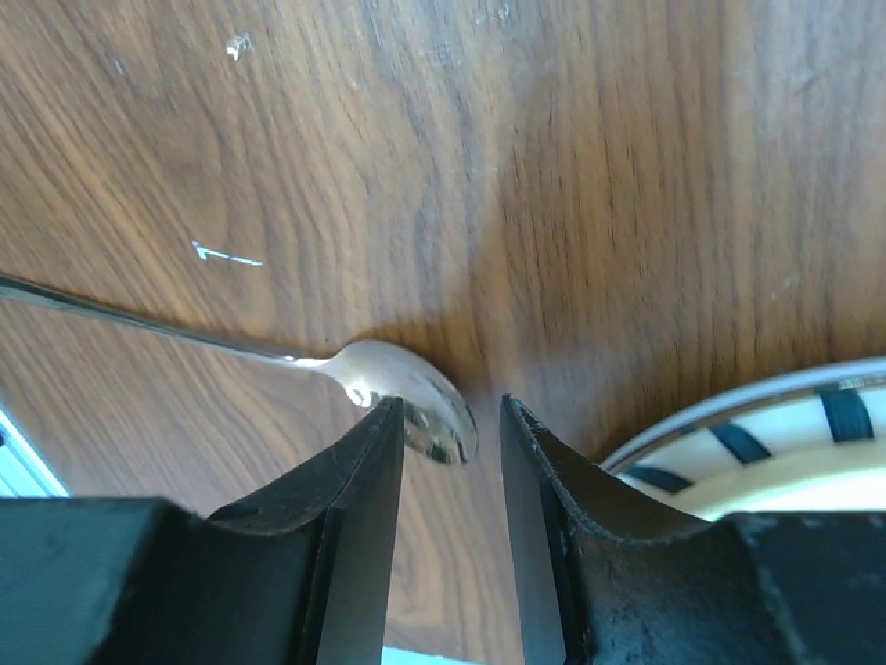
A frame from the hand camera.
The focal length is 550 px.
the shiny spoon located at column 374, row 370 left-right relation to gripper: left
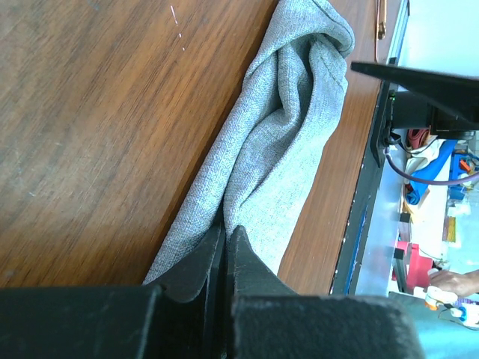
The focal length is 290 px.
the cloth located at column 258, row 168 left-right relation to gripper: right
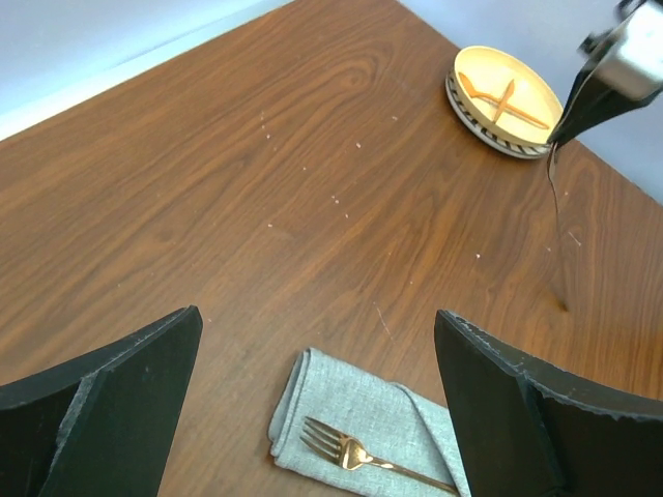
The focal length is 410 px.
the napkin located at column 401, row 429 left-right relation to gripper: right
